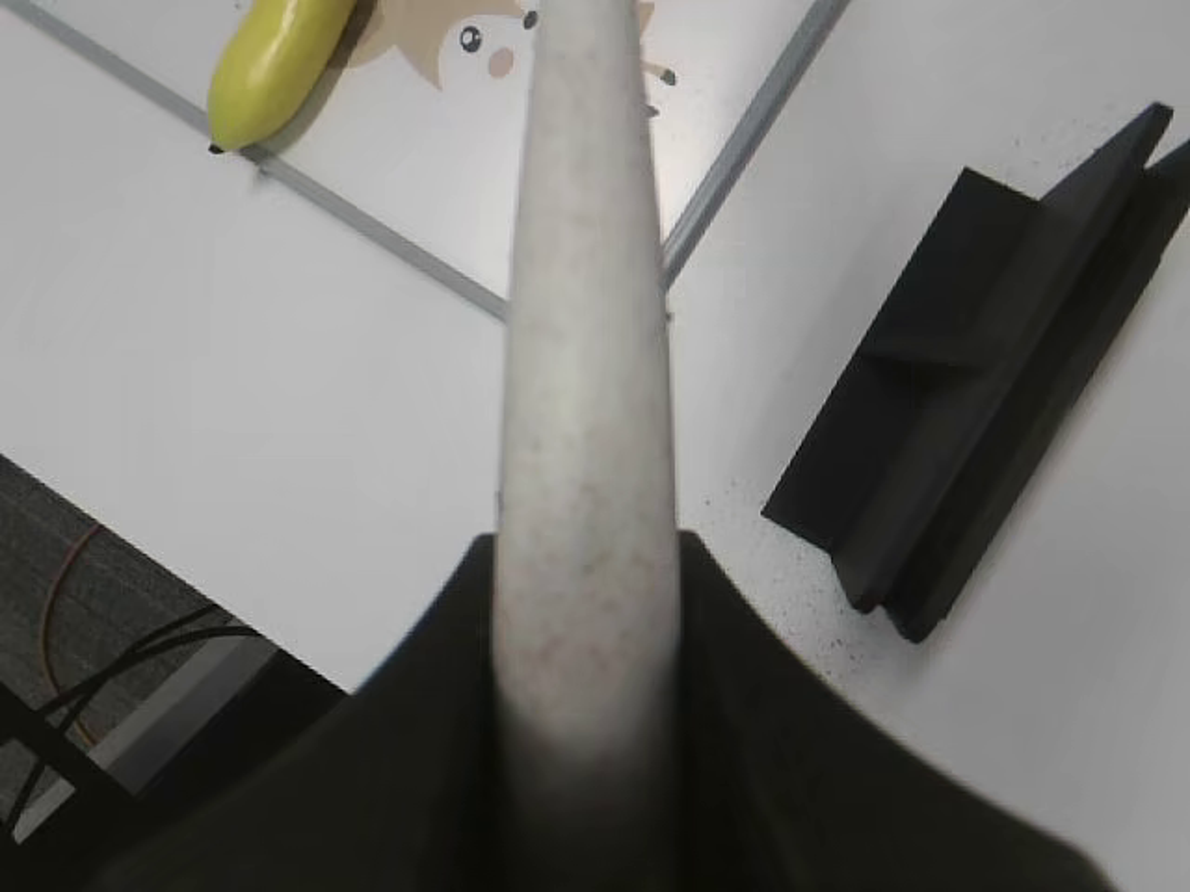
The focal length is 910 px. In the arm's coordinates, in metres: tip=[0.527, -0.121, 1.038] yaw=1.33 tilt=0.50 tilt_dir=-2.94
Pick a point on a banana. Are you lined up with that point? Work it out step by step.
Banana: at (270, 65)
Going straight down, the gripper lands at: (589, 603)
Error right in the picture ≈ -0.180 m
Error up in the picture ≈ 0.173 m
Picture right, in the arm's axes = (cos(yaw), sin(yaw)) = (cos(1.33), sin(1.33)) = (0.238, 0.971)
Picture up, in the arm's axes = (-sin(yaw), cos(yaw)) = (-0.971, 0.238)
Move = error right × picture right + error up × picture up = -0.180 × (0.238, 0.971) + 0.173 × (-0.971, 0.238) = (-0.211, -0.134) m
Target = tip + move = (0.527, -0.121) + (-0.211, -0.134) = (0.316, -0.255) m
Length of the move = √((-0.211)² + (-0.134)²) = 0.250 m
Lined up (within 0.02 m)? 0.250 ≥ 0.02, so no
